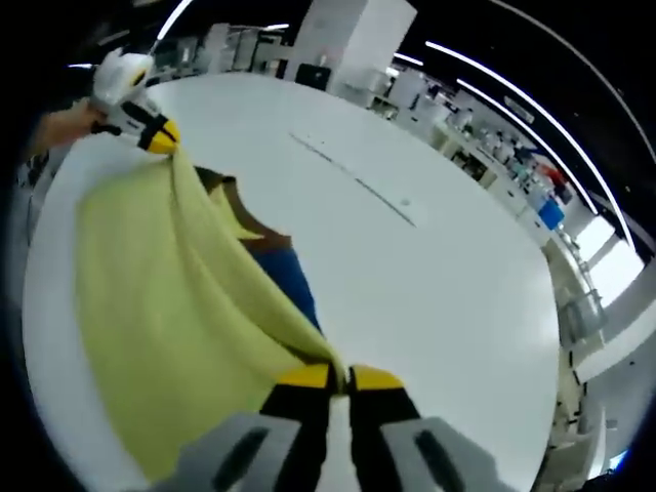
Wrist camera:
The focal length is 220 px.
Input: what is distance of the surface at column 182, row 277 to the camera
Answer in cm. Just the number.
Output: 13.0
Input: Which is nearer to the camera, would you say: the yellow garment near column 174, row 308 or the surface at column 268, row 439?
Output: surface at column 268, row 439
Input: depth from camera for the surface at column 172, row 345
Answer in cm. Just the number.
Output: 10.1
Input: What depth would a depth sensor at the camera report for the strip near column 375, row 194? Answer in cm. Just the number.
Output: 31.0
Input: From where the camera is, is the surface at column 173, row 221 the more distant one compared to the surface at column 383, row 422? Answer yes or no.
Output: Yes
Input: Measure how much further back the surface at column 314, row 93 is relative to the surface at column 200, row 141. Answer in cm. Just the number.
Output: 47.4
